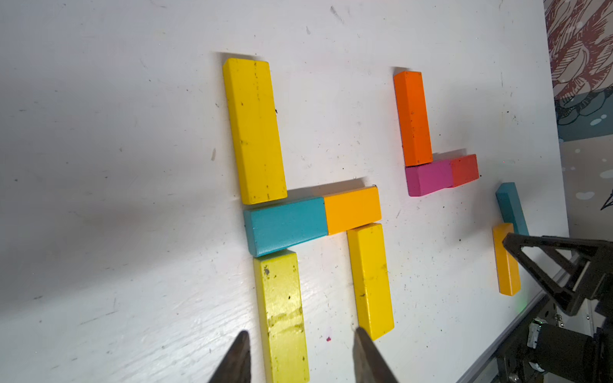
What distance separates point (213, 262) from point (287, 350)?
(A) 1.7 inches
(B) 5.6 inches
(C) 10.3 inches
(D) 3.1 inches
D
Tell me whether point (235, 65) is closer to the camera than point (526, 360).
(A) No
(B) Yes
B
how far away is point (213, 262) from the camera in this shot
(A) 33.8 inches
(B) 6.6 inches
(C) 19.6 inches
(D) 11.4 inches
B
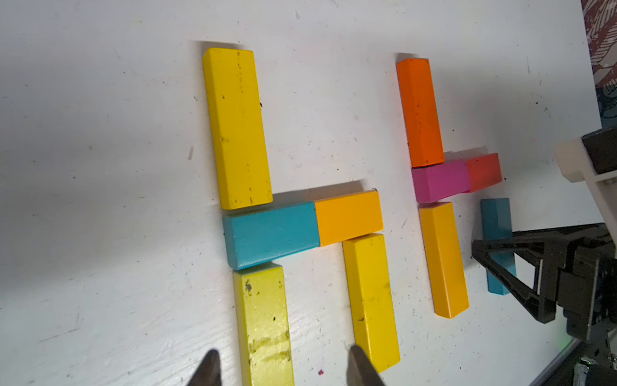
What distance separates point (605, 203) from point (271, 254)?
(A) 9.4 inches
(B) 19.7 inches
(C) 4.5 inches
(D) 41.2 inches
A
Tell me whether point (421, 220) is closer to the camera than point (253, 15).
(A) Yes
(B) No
B
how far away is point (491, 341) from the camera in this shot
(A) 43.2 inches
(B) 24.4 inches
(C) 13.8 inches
C
